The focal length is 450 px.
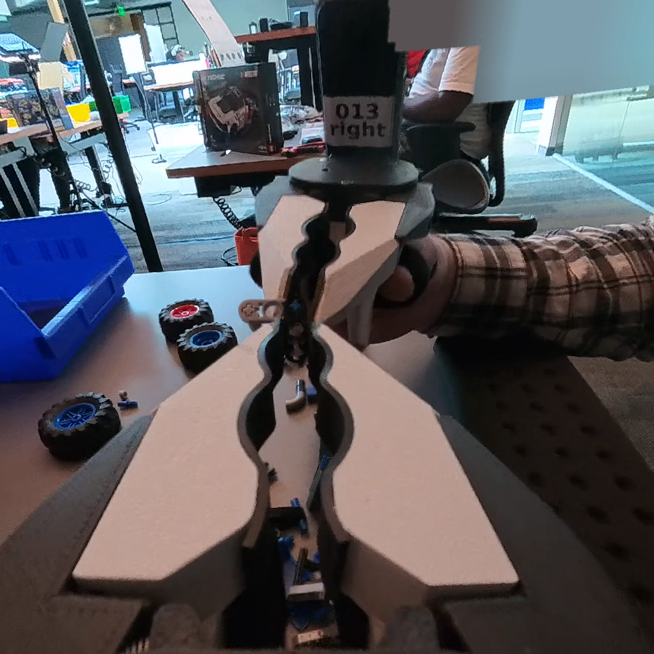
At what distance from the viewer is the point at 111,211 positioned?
3.497 meters

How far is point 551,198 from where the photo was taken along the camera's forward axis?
9.971ft

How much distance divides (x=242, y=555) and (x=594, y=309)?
1.215ft

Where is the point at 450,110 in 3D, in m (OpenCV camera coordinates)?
(0.427, -0.743, 1.710)

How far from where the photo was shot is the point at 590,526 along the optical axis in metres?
0.225

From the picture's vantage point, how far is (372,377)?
0.107 metres

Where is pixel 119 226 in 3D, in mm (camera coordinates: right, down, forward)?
(-1553, -722, 3342)

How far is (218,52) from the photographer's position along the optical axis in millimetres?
1879

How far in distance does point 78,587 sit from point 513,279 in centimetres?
34.3

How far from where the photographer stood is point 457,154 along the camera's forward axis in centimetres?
182.3

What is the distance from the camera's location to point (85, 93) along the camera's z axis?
4317 mm

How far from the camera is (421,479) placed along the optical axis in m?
0.078

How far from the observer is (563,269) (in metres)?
0.361

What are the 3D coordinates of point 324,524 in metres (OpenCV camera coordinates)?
(0.000, 0.033, 0.071)
